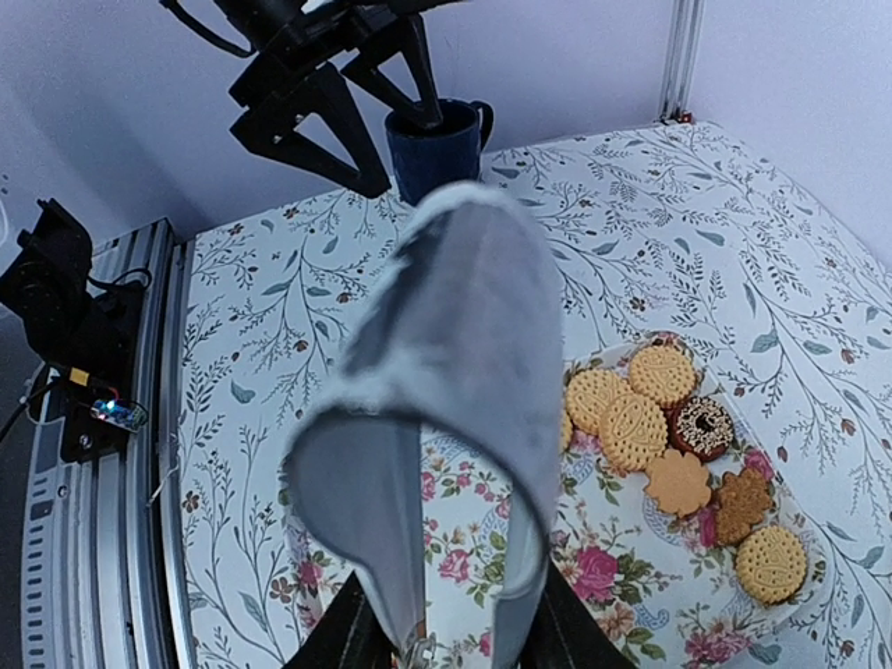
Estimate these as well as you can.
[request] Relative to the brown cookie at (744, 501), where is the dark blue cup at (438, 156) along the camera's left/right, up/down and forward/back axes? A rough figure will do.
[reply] left by 7 inches; up by 10 inches; forward by 7 inches
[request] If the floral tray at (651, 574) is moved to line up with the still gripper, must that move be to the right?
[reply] no
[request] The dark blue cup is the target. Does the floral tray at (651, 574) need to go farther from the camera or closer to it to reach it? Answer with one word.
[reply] farther
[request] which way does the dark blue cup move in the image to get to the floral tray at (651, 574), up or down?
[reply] down
